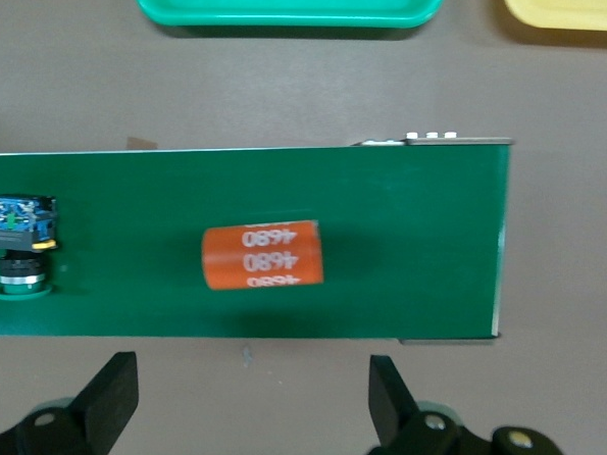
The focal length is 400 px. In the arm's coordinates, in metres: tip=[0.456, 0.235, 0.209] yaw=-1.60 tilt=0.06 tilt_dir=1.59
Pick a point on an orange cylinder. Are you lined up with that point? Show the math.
Orange cylinder: pixel (263, 255)
Going straight down, the gripper lands at: (275, 288)
Error right in the image ≈ -0.007 m
Error up in the image ≈ 0.024 m
Image right, in the arm's axes = (cos(yaw), sin(yaw)) = (cos(-1.60), sin(-1.60)) = (-0.029, -1.000)
Image up, in the arm's axes = (-sin(yaw), cos(yaw)) = (1.000, -0.029)
Move = error right · image right + error up · image up = -0.007 · (-0.029, -1.000) + 0.024 · (1.000, -0.029) = (0.024, 0.006) m
Goal = tip + move = (0.456, 0.235) + (0.024, 0.006) = (0.480, 0.241) m
Distance to move = √(0.024² + 0.006²) = 0.025 m
Lined up (within 0.02 m)? 0.025 ≥ 0.02, so no
